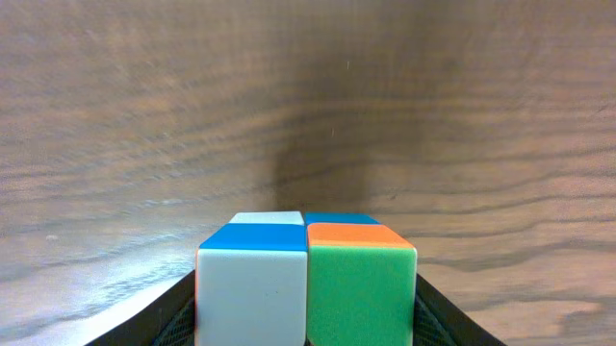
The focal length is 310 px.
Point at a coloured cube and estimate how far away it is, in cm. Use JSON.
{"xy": [362, 265], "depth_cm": 7.3}
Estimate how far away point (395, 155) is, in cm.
15.2
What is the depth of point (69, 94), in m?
0.138
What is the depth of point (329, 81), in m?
0.148
